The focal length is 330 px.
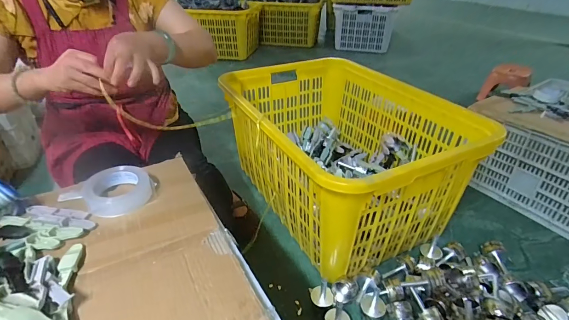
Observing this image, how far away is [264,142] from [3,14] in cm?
68.8

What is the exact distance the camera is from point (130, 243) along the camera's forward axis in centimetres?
52.1

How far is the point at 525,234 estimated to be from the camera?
4.208 feet

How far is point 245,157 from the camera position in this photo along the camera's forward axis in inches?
51.51

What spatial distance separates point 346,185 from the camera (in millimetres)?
693

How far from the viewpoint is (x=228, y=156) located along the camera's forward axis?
5.440ft

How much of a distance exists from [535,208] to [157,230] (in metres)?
1.517

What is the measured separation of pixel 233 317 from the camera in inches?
16.24

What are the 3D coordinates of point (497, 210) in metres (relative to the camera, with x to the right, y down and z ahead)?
(0.888, 0.210, 1.371)

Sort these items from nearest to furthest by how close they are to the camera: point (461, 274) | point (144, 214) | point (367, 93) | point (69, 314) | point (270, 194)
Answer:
point (69, 314) → point (144, 214) → point (461, 274) → point (270, 194) → point (367, 93)

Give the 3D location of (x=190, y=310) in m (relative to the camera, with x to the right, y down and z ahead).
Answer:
(-0.121, 0.194, 0.422)

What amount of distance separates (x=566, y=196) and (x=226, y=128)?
1.491 metres

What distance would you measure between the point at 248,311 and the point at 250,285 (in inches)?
1.56

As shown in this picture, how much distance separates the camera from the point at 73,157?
32.75 inches

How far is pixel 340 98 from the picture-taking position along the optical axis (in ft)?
5.125

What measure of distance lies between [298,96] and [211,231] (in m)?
1.081

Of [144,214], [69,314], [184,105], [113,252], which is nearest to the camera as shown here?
[69,314]

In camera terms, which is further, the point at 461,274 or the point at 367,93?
the point at 367,93

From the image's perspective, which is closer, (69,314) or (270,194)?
(69,314)

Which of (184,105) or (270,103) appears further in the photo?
(184,105)

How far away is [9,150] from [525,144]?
84.12 inches

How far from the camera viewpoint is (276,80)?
56.02 inches

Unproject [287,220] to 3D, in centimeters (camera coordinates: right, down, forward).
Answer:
(0.8, 19.9, 107.5)
